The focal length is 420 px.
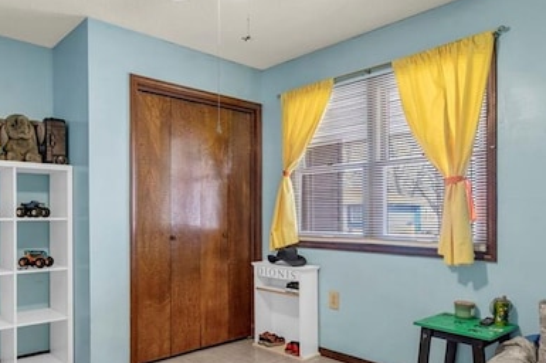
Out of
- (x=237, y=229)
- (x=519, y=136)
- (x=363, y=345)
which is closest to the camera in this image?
(x=519, y=136)

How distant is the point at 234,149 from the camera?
413 cm

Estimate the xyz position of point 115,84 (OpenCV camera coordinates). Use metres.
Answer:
(-1.22, -0.74, 3.22)

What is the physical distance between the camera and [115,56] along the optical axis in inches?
128

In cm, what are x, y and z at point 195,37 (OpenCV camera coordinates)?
(-66, -117, 354)

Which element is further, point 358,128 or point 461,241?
point 358,128

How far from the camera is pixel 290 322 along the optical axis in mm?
3833

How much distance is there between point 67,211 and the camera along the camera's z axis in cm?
316

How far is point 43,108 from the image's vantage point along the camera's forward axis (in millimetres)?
3512

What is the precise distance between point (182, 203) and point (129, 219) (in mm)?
538

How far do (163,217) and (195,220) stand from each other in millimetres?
326

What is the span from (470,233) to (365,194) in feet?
2.89

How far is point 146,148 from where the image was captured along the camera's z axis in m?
3.40

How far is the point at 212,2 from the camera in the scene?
297cm

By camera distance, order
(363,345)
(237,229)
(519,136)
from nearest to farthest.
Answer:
(519,136), (363,345), (237,229)

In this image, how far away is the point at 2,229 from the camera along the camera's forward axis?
304 cm

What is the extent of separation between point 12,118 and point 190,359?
2.40m

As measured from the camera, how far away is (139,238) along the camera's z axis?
10.8ft

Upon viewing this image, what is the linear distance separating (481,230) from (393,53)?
4.74 ft

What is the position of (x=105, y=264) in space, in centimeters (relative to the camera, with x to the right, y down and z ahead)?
(-127, 63, 303)

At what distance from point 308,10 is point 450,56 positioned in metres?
1.00

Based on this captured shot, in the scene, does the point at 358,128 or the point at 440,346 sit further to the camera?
the point at 358,128

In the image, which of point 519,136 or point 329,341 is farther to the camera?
point 329,341
